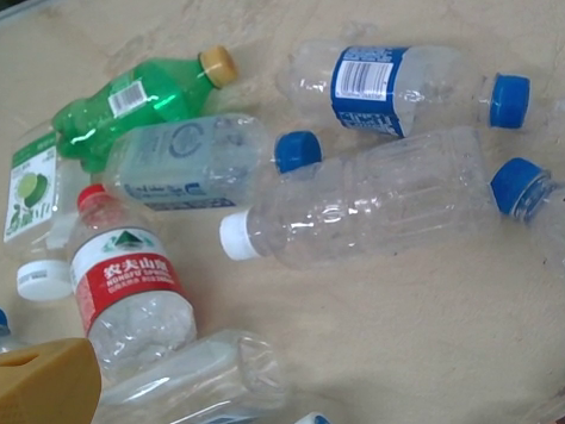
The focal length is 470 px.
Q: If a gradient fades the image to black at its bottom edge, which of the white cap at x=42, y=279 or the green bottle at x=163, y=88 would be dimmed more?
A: The white cap.
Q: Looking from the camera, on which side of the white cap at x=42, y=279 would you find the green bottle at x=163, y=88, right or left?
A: Right.
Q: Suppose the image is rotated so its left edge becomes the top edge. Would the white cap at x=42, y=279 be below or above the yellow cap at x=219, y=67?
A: Above.
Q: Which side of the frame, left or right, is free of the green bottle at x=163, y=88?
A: Right.
